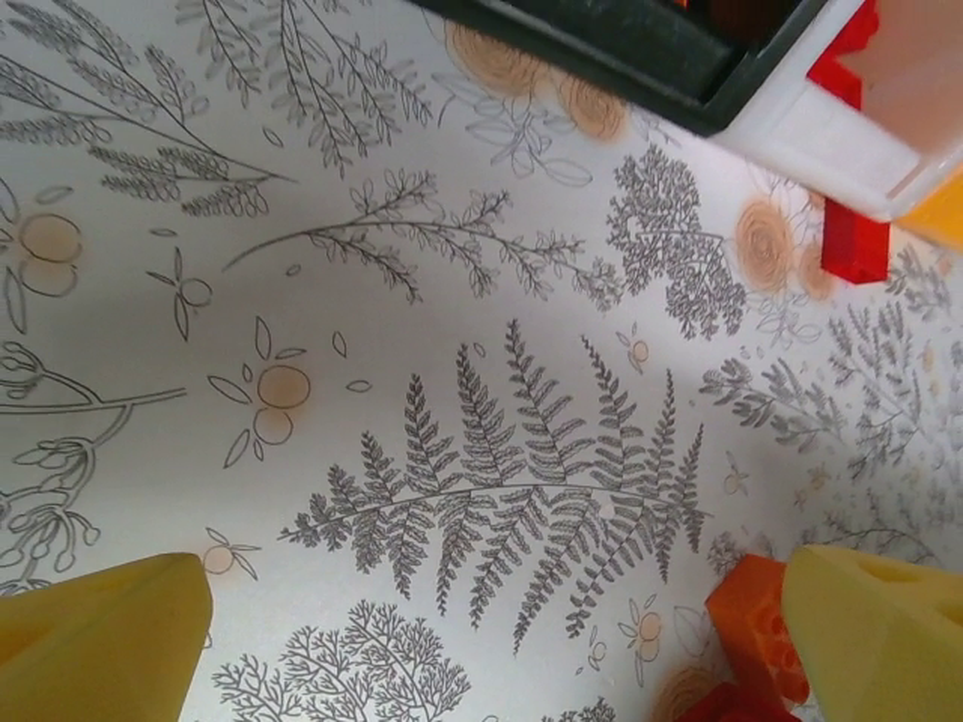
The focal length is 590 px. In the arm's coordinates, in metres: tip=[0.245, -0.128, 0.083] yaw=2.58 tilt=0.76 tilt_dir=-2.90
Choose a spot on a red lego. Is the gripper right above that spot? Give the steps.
Red lego: at (724, 698)
Spot straight below the gripper: (346, 509)
Gap right in the image: about 0.149 m
Gap up in the image: about -0.088 m
Image right, in the arm's axes = (cos(yaw), sin(yaw)) = (cos(2.58), sin(2.58)) = (-0.846, 0.533)
Image up, in the arm's axes = (-sin(yaw), cos(yaw)) = (-0.533, -0.846)
Move = gap right * image right + gap up * image up = 0.149 * (-0.846, 0.533) + (-0.088) * (-0.533, -0.846) = (-0.079, 0.154) m
New position = tip + move = (0.245, -0.128) + (-0.079, 0.154) = (0.166, 0.026) m
Length of the move = sqrt((-0.079)^2 + 0.154^2) = 0.173 m
Lined up (within 0.02 m)? 0.173 >= 0.02, so no
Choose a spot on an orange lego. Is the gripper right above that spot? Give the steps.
Orange lego: at (744, 605)
Spot straight below the gripper: (346, 509)
Gap right in the image: about 0.150 m
Gap up in the image: about -0.051 m
Image right, in the arm's axes = (cos(yaw), sin(yaw)) = (cos(2.58), sin(2.58)) = (-0.846, 0.533)
Image up, in the arm's axes = (-sin(yaw), cos(yaw)) = (-0.533, -0.846)
Move = gap right * image right + gap up * image up = 0.150 * (-0.846, 0.533) + (-0.051) * (-0.533, -0.846) = (-0.100, 0.123) m
New position = tip + move = (0.245, -0.128) + (-0.100, 0.123) = (0.145, -0.005) m
Length of the move = sqrt((-0.100)^2 + 0.123^2) = 0.159 m
Lined up (within 0.02 m)? 0.159 >= 0.02, so no
